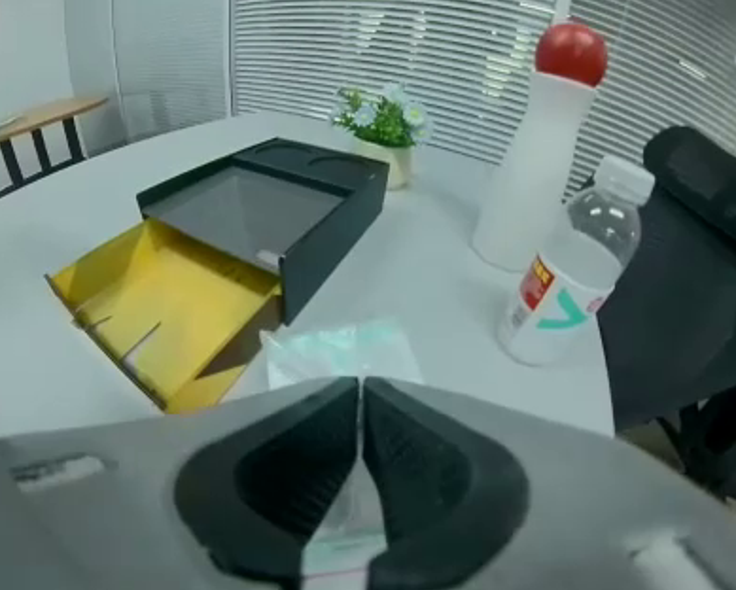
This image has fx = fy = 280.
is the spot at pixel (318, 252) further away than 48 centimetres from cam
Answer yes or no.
no
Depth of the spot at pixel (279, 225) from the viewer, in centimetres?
26.3
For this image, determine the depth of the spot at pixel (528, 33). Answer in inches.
18.9
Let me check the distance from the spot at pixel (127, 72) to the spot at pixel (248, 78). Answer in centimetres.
109.0
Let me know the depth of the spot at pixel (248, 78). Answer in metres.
0.859
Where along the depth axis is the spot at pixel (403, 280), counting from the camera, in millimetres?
325
